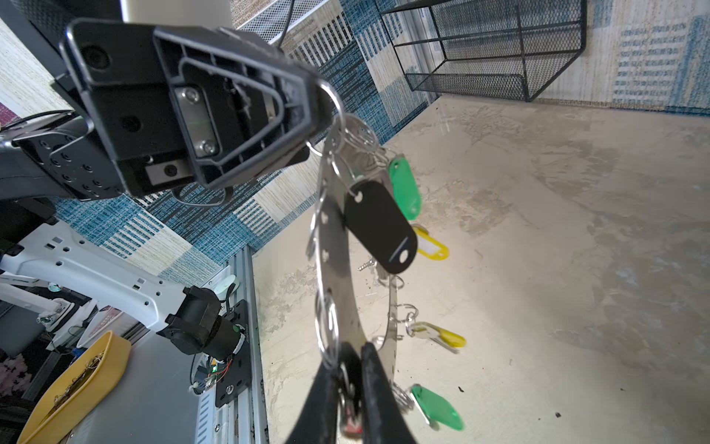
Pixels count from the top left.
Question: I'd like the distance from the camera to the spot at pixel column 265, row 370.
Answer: The spot at pixel column 265, row 370 sits about 42.8 cm away.

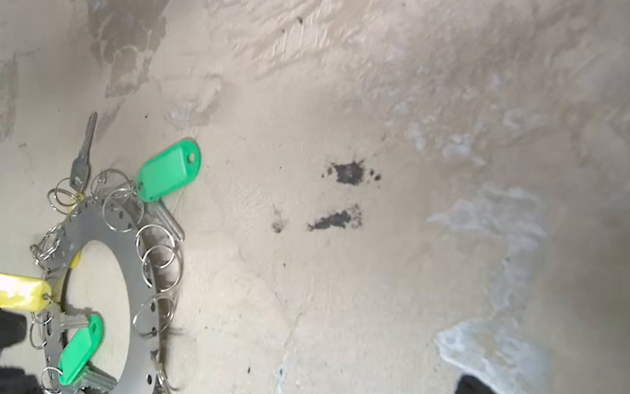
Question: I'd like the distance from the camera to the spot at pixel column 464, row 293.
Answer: The spot at pixel column 464, row 293 sits about 14.5 cm away.

